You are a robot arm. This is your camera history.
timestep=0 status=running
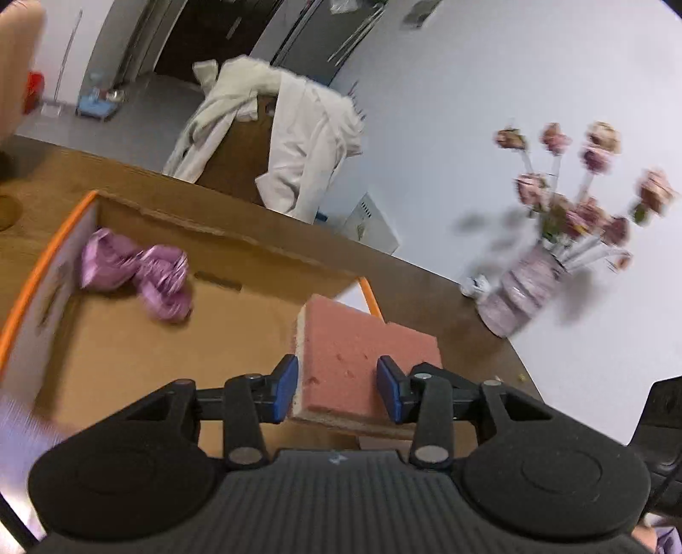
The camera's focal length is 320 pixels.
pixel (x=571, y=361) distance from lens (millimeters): 597
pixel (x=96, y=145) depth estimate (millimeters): 1496
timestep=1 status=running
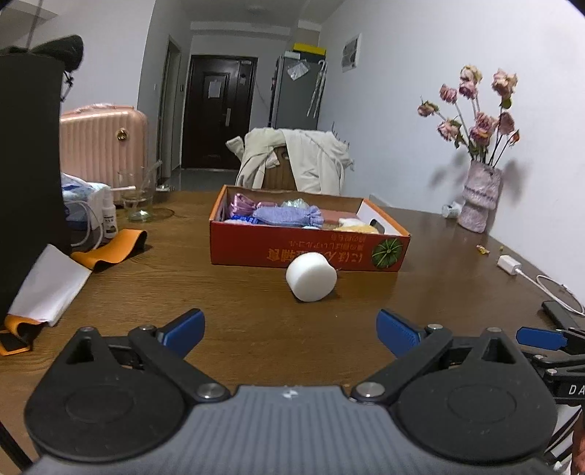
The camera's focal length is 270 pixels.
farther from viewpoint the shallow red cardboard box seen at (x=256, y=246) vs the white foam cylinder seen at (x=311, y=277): shallow red cardboard box
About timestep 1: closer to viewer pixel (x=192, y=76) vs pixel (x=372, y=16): pixel (x=372, y=16)
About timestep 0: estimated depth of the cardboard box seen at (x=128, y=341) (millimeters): 235
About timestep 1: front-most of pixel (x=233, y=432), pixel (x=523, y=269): pixel (x=233, y=432)
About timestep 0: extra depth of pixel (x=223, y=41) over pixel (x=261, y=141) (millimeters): 2158
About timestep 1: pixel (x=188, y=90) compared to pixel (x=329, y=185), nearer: pixel (x=329, y=185)
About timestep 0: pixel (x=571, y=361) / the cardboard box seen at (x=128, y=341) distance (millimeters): 835
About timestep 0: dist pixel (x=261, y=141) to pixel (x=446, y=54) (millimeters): 1101
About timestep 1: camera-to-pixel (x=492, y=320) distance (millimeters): 346
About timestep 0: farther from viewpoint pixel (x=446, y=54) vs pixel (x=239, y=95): pixel (x=446, y=54)
